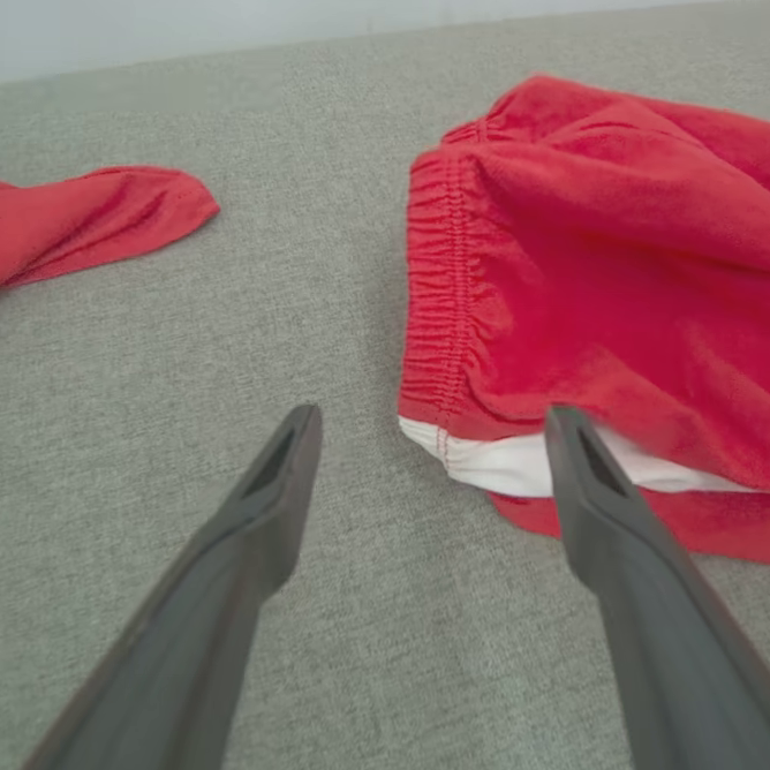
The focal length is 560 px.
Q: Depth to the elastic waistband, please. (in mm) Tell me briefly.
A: Seen from the camera, the elastic waistband lies at a depth of 149 millimetres.
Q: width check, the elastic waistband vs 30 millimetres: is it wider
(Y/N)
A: N
